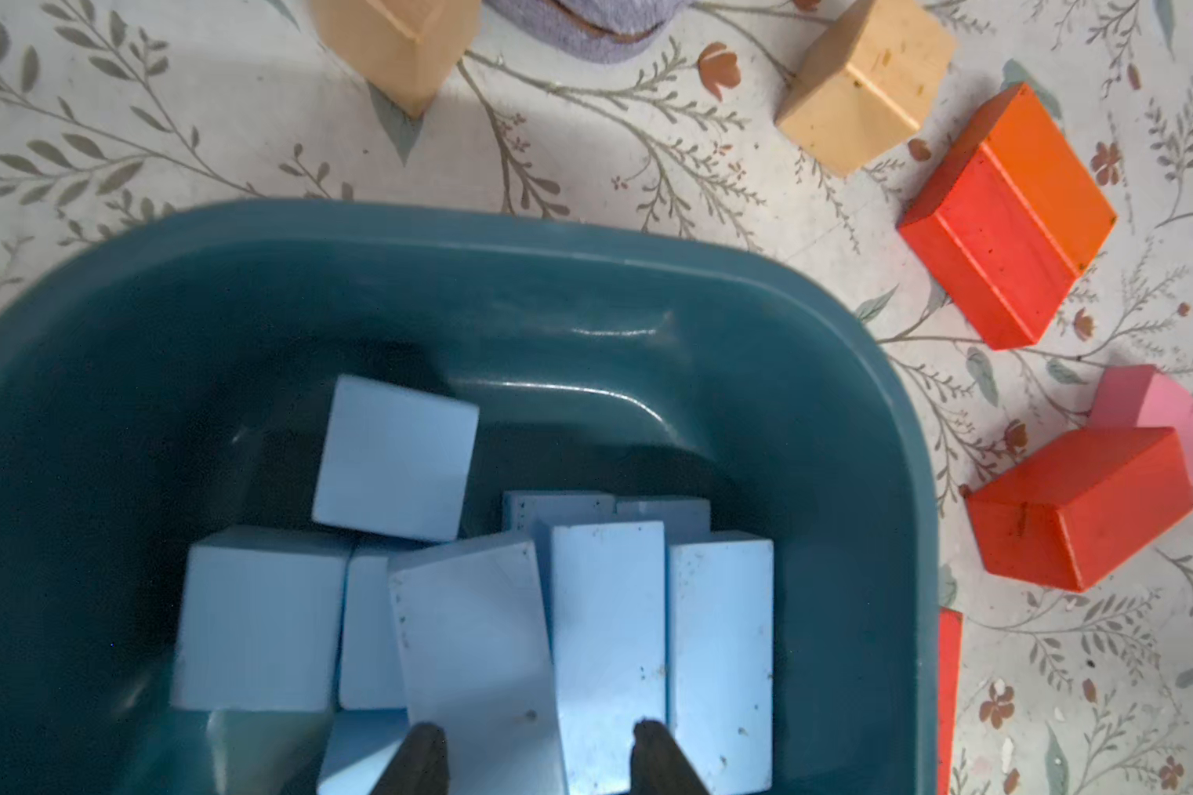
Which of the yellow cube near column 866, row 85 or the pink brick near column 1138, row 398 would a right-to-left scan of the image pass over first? the pink brick
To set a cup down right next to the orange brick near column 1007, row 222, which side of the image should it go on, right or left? right
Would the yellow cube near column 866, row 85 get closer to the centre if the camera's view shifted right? yes
